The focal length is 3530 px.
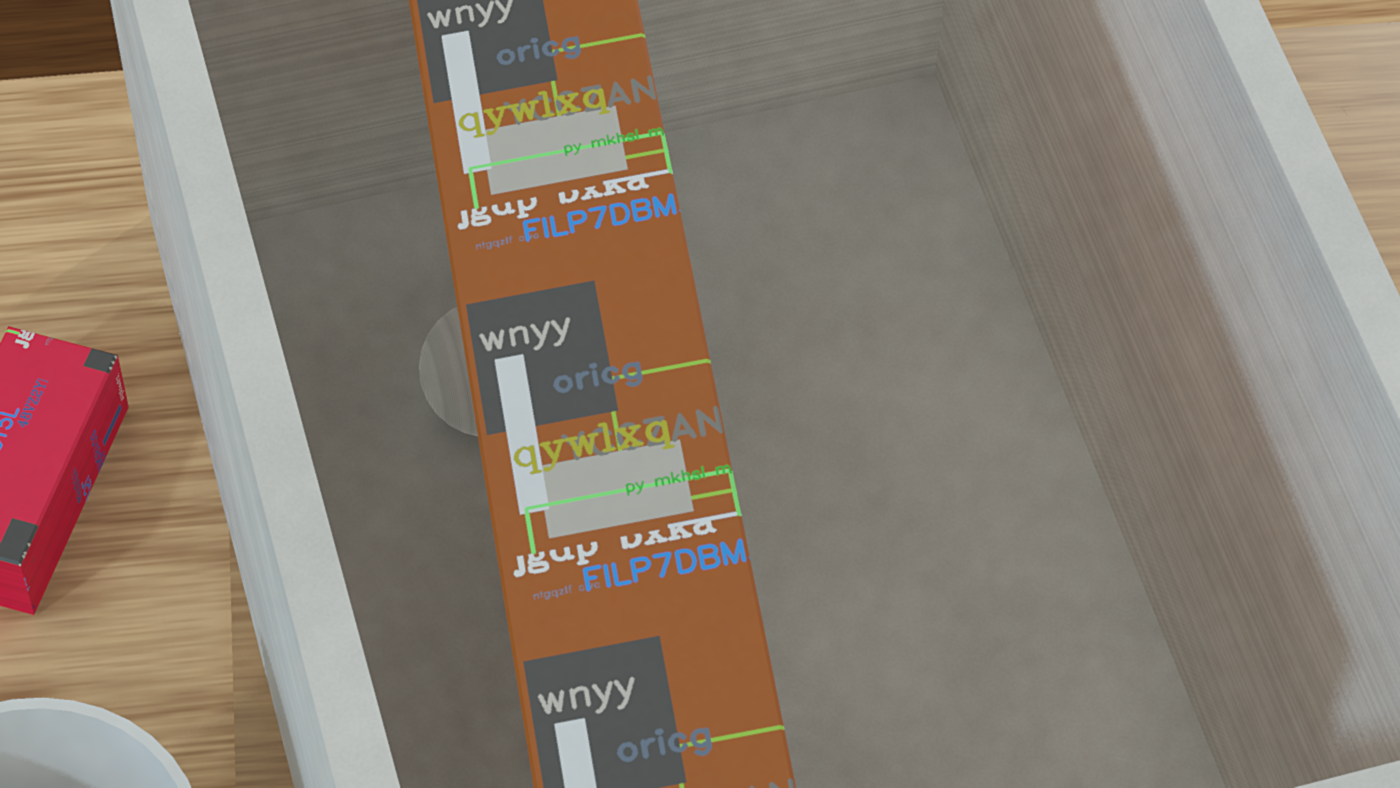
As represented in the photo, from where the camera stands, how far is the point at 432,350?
3.312ft

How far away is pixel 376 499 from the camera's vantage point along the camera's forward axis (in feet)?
3.345

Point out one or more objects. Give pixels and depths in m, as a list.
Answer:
- box (49,451): 0.995 m

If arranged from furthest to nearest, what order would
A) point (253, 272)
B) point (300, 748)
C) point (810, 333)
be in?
point (810, 333) → point (300, 748) → point (253, 272)

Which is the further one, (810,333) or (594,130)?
(810,333)

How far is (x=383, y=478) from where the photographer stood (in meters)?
1.023

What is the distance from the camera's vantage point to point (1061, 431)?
40.85 inches

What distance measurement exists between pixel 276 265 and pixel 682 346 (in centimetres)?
31.2

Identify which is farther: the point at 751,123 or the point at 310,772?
the point at 751,123

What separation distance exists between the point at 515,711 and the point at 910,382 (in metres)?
0.159

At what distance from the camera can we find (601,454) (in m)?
0.766

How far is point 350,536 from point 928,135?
225 mm

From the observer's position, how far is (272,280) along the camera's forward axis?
106.0 cm

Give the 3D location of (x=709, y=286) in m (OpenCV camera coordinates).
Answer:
(0.003, -0.032, 1.063)

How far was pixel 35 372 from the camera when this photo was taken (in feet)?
3.310

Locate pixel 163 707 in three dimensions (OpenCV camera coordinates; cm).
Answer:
(-15.0, 8.7, 98.5)

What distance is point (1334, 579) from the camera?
2.788 feet

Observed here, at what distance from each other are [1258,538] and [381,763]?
0.270 m
